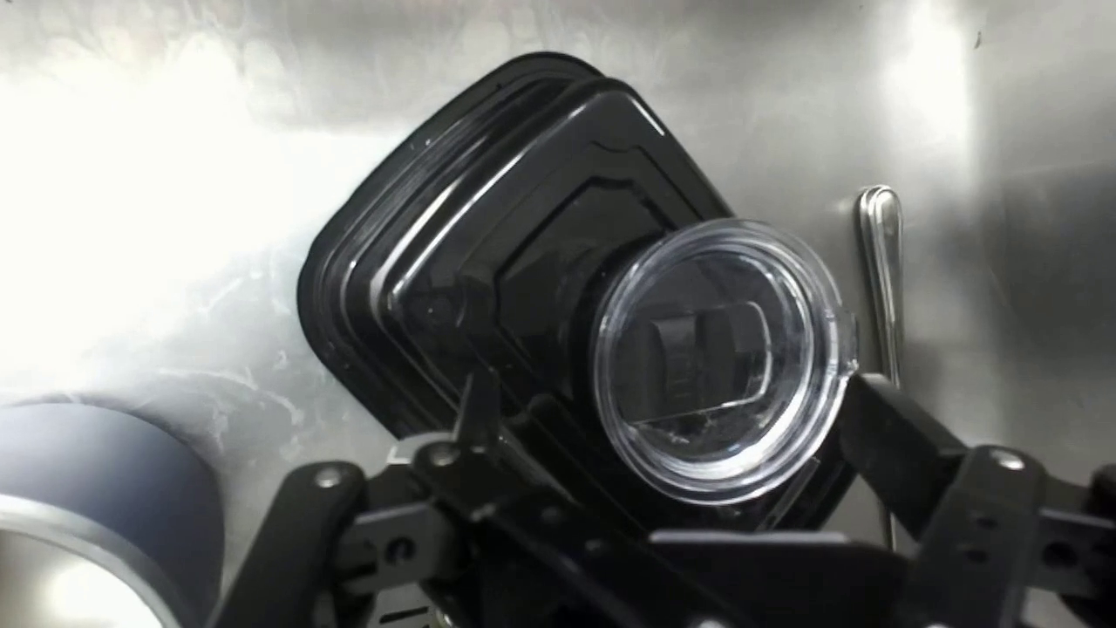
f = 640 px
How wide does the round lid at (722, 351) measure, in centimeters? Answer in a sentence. To grasp the round lid at (722, 351), the gripper must open about 8.6 cm.
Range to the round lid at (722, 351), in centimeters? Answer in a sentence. Along the camera's viewing axis, the round lid at (722, 351) is 21.2 cm out.
